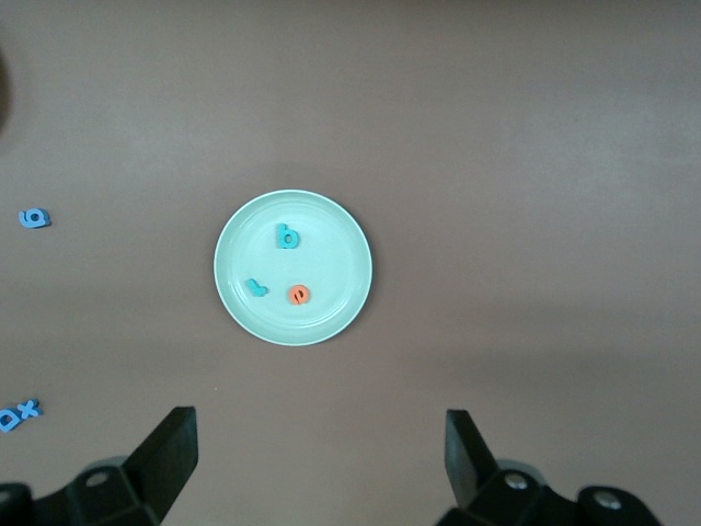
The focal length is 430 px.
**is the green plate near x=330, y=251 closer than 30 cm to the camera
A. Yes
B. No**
B

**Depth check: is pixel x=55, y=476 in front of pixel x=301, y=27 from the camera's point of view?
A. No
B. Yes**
A

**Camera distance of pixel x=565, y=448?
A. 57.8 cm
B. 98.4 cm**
A

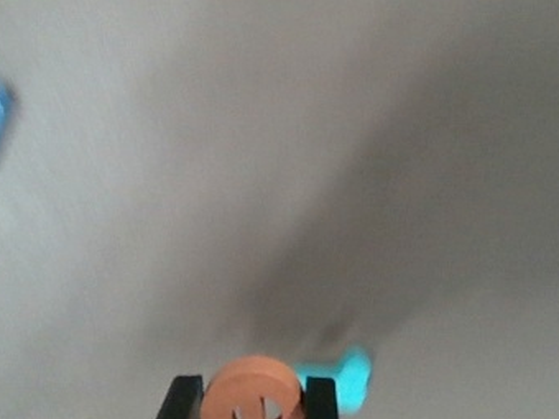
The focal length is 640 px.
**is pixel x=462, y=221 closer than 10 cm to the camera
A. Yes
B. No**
B

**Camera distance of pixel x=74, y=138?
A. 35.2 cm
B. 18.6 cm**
B

